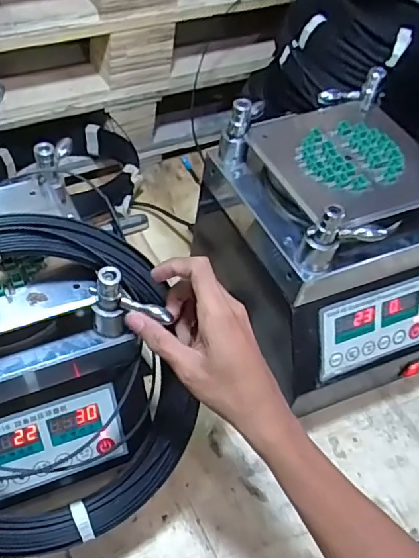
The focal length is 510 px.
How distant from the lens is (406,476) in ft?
2.155

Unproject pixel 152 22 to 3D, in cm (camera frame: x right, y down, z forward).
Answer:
(-10.4, -40.6, 92.0)

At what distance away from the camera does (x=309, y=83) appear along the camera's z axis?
899 mm

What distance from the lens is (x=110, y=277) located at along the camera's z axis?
41.5 cm

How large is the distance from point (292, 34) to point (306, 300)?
0.548m

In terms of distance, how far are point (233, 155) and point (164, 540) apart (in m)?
0.454

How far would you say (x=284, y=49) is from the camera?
93.7cm

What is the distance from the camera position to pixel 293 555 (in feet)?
1.832

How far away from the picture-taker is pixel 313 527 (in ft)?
1.251

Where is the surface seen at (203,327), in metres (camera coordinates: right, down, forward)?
(-0.007, 0.040, 0.390)

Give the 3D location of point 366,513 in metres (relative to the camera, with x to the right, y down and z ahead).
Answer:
(0.117, 0.179, 0.377)

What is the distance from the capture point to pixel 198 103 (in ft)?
3.870

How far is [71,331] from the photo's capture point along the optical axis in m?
0.459

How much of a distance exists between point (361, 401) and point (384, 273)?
0.722ft

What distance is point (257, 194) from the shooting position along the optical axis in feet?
1.983
